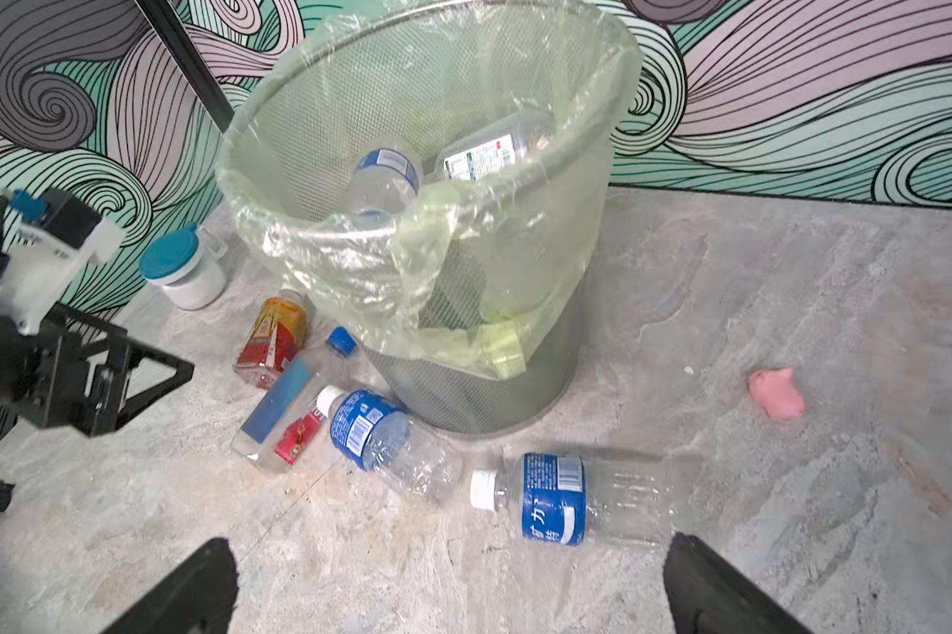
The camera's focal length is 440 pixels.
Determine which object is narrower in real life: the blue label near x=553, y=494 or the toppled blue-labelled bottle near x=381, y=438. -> The blue label
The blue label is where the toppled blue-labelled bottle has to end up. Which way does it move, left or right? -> Right
